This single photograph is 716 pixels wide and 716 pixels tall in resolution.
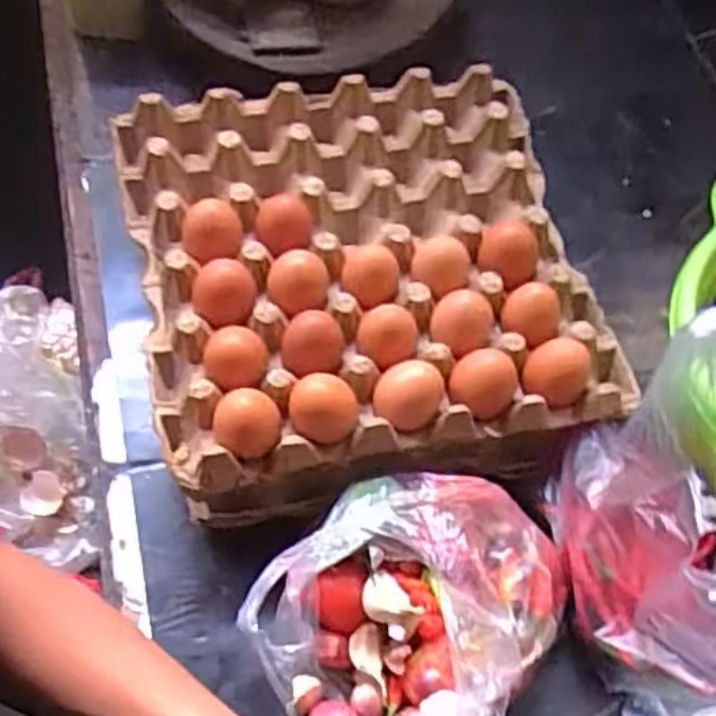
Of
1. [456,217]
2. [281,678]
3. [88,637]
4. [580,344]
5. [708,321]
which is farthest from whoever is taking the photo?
[456,217]

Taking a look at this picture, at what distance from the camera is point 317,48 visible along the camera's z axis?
75.6 cm

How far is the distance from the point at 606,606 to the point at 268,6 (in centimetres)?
59.2

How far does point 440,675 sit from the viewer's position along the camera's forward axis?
1.565 ft

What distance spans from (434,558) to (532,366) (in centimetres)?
15.6

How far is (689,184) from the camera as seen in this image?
29.63 inches

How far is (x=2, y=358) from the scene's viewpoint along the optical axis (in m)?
0.70

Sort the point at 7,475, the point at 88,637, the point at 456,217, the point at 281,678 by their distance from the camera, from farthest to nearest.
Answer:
the point at 7,475 > the point at 456,217 > the point at 281,678 > the point at 88,637

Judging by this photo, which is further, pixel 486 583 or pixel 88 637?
pixel 486 583

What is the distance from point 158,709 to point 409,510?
181 millimetres

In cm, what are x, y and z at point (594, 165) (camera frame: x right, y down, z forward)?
(20.2, -15.6, 74.4)

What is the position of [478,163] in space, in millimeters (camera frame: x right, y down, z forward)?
(91, -141, 666)

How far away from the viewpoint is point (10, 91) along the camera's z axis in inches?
33.55

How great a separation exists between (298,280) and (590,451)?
218mm

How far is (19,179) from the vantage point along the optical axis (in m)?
0.92

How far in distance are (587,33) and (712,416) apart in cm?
60.7

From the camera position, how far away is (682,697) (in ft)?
1.55

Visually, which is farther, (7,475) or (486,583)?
(7,475)

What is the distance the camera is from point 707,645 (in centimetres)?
40.8

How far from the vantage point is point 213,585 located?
0.53 metres

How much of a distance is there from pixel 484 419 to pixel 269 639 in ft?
0.64

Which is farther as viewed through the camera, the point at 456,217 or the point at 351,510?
the point at 456,217

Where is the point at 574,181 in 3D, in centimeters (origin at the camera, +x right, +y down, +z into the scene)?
(18.4, -14.2, 74.1)
